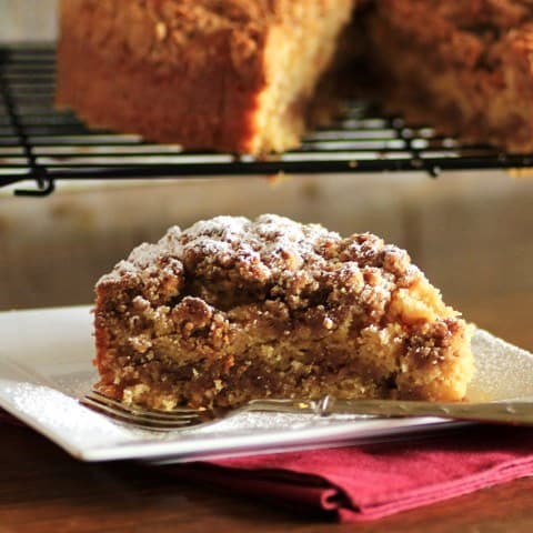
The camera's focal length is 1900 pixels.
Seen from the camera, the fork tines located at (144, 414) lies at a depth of 0.590 meters.
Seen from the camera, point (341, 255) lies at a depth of 0.625 meters.
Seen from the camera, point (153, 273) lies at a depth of 0.619 meters.
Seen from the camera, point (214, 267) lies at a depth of 0.619 meters.
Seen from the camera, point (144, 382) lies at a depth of 0.617 meters.
